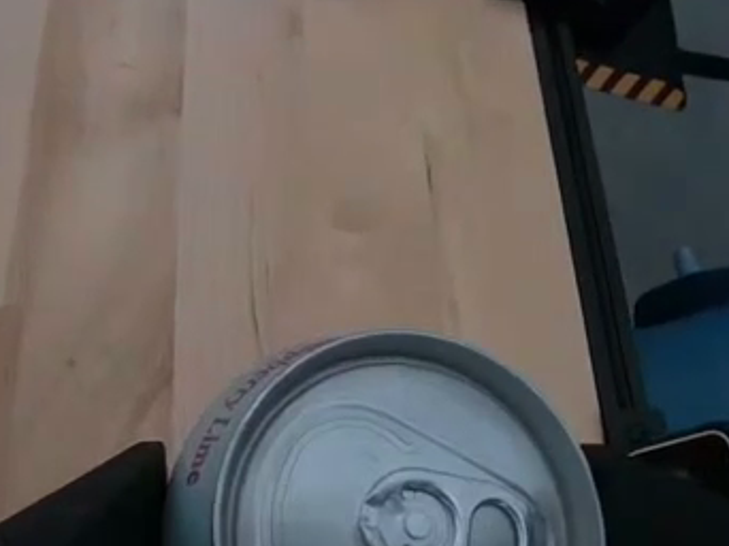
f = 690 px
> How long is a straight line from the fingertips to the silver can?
1.9 cm.
